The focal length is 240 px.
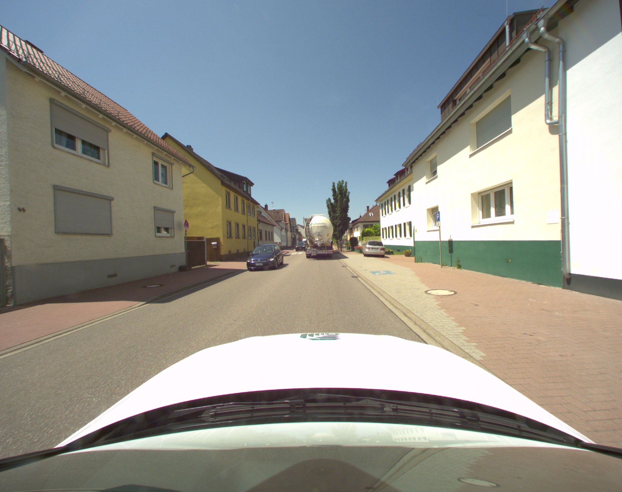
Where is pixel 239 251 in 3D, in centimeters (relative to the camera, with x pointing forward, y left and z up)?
(2489, 740, -56)

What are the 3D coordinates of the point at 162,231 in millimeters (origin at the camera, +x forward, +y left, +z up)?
(13214, 8081, 760)

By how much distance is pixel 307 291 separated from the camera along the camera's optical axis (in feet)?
24.5

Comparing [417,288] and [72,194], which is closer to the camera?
[417,288]

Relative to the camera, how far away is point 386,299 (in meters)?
6.32

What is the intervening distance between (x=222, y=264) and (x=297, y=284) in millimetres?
12097

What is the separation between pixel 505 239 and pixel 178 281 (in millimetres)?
12451

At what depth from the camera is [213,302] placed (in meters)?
6.63

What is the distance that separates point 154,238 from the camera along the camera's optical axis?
1236 centimetres

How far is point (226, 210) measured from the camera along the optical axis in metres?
21.8

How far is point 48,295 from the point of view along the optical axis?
24.7ft

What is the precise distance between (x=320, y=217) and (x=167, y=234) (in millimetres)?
11191

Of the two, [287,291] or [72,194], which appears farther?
[72,194]

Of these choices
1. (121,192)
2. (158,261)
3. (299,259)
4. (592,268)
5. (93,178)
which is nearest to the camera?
(592,268)

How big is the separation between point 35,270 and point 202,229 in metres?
13.5

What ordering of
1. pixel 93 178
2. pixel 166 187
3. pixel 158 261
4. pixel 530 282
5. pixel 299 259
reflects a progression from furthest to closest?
pixel 299 259 > pixel 166 187 > pixel 158 261 > pixel 93 178 > pixel 530 282

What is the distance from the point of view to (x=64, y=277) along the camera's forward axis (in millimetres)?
8004

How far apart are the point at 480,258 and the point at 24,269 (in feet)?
47.9

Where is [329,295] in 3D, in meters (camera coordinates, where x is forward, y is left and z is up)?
(7.03, -0.55, -1.41)

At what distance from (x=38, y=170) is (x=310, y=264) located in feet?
41.5

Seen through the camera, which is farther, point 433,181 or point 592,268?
point 433,181

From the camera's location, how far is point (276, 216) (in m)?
53.9

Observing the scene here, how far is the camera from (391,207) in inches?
1254
